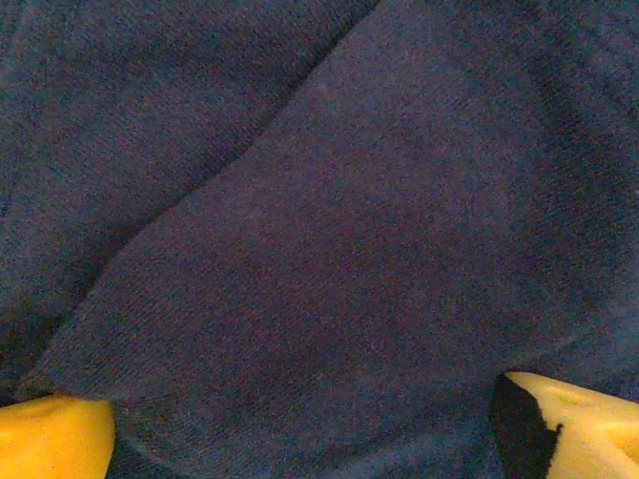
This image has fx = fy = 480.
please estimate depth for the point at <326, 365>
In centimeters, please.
The point at <326, 365> sits about 9.6cm away.
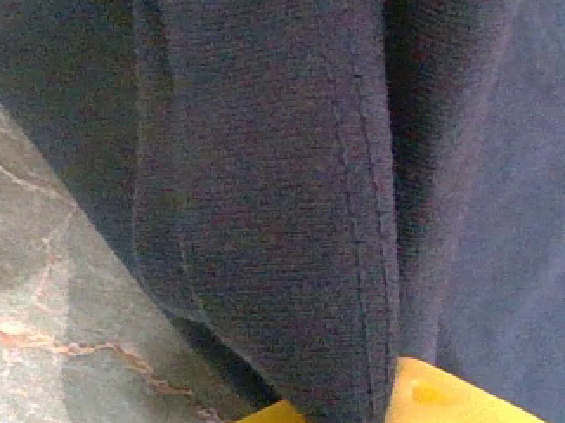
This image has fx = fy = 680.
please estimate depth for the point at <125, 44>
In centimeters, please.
The point at <125, 44> sits about 12.2cm away.
